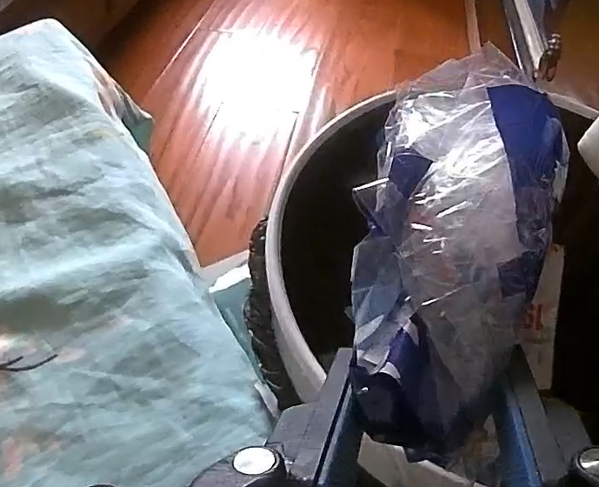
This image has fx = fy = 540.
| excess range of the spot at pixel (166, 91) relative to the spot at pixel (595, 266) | 84.6 cm. |
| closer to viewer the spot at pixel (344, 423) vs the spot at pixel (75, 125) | The spot at pixel (344, 423). |
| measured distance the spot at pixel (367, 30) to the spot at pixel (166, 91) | 53.2 cm. |
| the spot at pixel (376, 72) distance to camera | 116.0 cm. |
